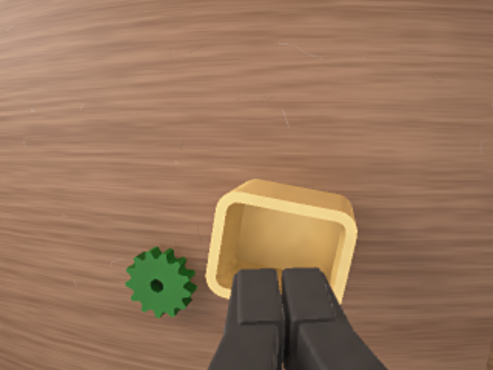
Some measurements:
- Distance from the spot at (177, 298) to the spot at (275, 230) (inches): 3.1
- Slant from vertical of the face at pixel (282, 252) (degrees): 90
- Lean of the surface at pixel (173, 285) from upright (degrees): 90
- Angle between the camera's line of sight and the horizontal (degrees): 76
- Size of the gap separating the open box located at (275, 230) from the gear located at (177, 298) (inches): 1.1
